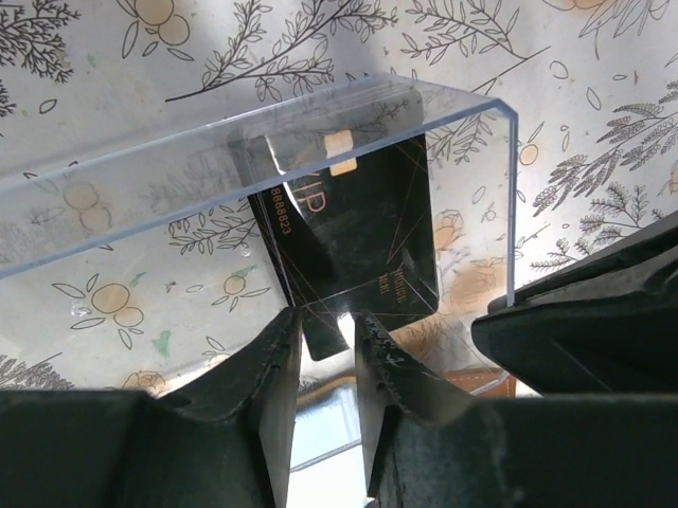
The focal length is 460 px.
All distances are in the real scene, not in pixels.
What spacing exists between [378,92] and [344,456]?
0.615 feet

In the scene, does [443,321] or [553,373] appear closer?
[553,373]

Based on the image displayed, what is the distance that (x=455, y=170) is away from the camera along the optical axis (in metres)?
0.184

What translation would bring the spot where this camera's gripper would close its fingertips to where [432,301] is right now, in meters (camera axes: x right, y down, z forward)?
(0.040, -0.002, 0.026)

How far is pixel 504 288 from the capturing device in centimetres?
22.6

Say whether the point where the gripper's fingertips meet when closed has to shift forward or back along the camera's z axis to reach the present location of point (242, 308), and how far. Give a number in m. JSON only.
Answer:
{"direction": "forward", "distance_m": 0.029}

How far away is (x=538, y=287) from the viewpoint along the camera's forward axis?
13.0 centimetres

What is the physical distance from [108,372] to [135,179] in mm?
78

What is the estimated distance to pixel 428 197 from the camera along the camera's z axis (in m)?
0.152

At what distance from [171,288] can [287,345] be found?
7.5cm

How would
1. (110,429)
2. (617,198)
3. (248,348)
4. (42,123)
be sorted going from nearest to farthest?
(110,429)
(248,348)
(42,123)
(617,198)

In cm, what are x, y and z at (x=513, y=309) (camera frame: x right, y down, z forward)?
(4.9, 1.6, 12.7)

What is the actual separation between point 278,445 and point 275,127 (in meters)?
0.089

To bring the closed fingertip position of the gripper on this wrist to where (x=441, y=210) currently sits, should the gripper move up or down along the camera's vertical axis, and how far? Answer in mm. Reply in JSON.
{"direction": "up", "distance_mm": 39}

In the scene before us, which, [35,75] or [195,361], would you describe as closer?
[35,75]

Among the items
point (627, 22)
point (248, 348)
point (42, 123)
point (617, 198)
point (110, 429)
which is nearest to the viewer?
point (110, 429)

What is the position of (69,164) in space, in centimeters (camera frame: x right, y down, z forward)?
(-8.1, -2.7, 13.5)

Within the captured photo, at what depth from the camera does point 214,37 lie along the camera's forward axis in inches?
5.22

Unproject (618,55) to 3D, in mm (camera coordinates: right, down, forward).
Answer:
(113, -80, 185)

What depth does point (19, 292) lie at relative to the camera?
146 millimetres

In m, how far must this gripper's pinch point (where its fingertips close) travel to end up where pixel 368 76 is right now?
0.081

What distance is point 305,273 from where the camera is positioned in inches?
5.92

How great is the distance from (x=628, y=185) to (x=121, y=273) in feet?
0.753

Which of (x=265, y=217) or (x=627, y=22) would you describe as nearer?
(x=265, y=217)

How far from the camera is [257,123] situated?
0.468 feet

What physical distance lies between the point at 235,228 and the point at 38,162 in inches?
2.46

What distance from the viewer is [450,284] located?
0.696 ft
